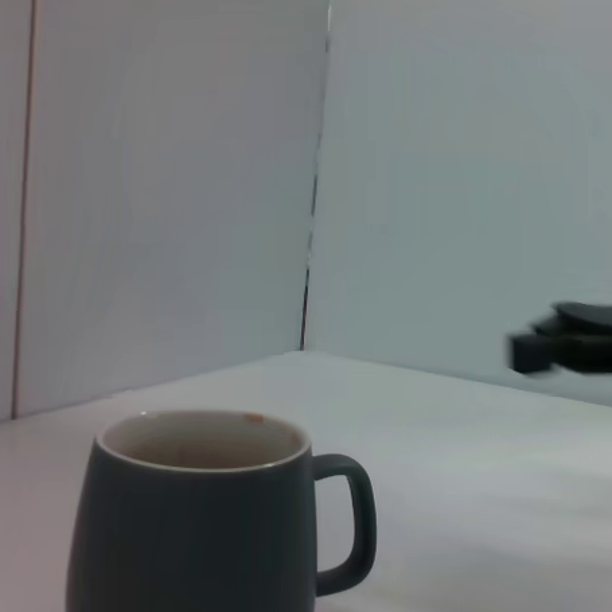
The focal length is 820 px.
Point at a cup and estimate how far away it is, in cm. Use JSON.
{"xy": [190, 523], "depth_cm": 26.8}
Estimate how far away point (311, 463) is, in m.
0.310
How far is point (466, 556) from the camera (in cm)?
42.5
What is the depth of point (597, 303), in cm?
80.1
